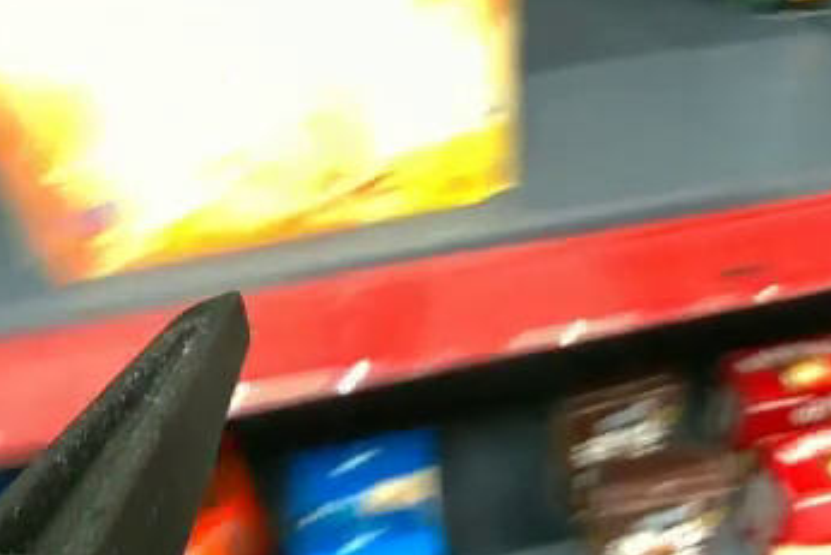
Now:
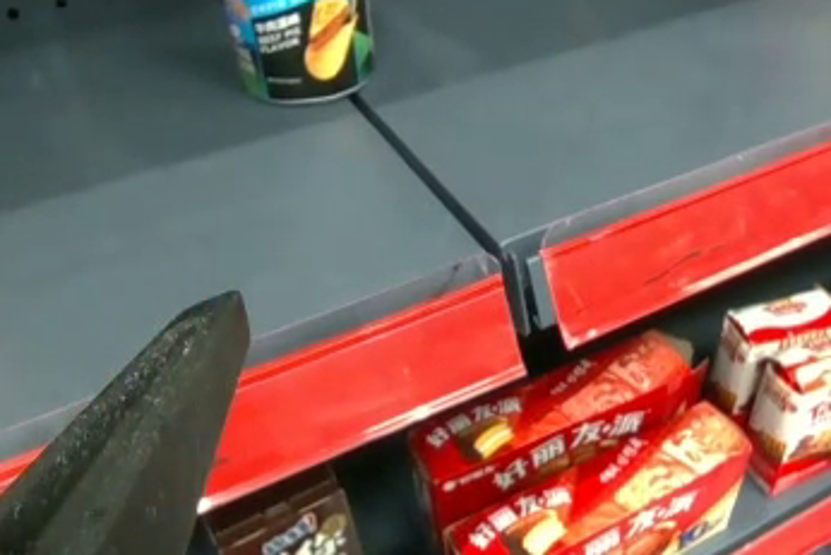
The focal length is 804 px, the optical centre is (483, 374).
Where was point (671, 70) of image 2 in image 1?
out of view
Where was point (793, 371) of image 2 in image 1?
out of view
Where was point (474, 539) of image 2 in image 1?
[780, 455]
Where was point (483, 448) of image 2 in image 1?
[798, 377]
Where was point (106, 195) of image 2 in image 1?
[632, 68]
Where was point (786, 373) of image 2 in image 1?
out of view
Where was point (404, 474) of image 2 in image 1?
[691, 402]
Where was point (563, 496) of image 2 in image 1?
out of view
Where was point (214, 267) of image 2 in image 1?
[746, 125]
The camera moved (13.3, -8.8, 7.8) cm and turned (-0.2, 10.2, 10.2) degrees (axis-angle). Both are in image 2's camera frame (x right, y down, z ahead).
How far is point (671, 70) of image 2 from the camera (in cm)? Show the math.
Same point in image 1: out of view, so can't triangulate
Estimated depth ≈ 39.1 cm
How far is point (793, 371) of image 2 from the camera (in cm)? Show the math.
Same point in image 1: out of view, so can't triangulate
Estimated depth ≈ 63.2 cm
